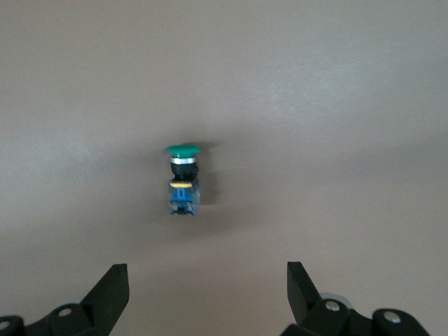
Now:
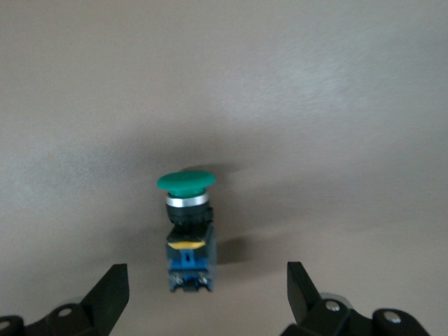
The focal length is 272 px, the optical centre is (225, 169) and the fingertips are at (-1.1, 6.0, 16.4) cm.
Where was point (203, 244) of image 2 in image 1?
[190, 186]
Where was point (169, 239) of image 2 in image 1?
[171, 181]
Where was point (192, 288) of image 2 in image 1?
[183, 212]
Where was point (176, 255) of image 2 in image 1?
[174, 191]
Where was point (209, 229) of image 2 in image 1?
[195, 179]
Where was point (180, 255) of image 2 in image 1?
[176, 192]
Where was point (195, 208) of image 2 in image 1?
[187, 165]
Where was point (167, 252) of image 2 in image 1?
[169, 189]
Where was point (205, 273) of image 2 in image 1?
[190, 203]
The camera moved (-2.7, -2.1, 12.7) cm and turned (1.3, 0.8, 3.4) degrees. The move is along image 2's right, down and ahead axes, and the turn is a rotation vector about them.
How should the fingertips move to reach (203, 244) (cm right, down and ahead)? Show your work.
In image 1: (190, 186)
Lens distortion: small
Corrected for the turn = (190, 186) rotated by (-1.3, -0.8, -3.4) degrees = (187, 194)
Shift in y = 194 - 244 = -50 px
Pixels from centre = 194 - 169 = 25 px
Depth = (focal length * move down - pixels from centre * move ahead) / shift = (272 * (-2.1) - 25 * 12.7) / (-50) = (-571.2 - 317.5) / (-50) = -888.7 / (-50) = 17.8 cm
Right of the camera = (x - centre x) * depth / focal length = (203 - 225) * 17.8 / 272 = -1.4 cm
Down from the camera = (y - centre y) * depth / focal length = (244 - 169) * 17.8 / 272 = 4.9 cm
Offset = (right, down, depth) - fingertips = (-1.4, 4.9, 17.8) - (-1.1, 6.0, 16.4) = (-0.3, -1.1, 1.4) cm
Between the fingers? no
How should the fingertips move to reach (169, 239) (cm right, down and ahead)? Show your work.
In image 1: (171, 181)
Lens distortion: small
Corrected for the turn = (171, 181) rotated by (-1.3, -0.8, -3.4) degrees = (168, 191)
Shift in y = 191 - 239 = -48 px
Pixels from centre = 191 - 169 = 22 px
Depth = (focal length * move down - pixels from centre * move ahead) / shift = (272 * (-2.1) - 22 * 12.7) / (-48) = (-571.2 - 279.4) / (-48) = -850.6 / (-48) = 17.7 cm
Right of the camera = (x - centre x) * depth / focal length = (169 - 225) * 17.7 / 272 = -3.6 cm
Down from the camera = (y - centre y) * depth / focal length = (239 - 169) * 17.7 / 272 = 4.6 cm
Offset = (right, down, depth) - fingertips = (-3.6, 4.6, 17.7) - (-1.1, 6.0, 16.4) = (-2.5, -1.4, 1.3) cm
Between the fingers? maybe
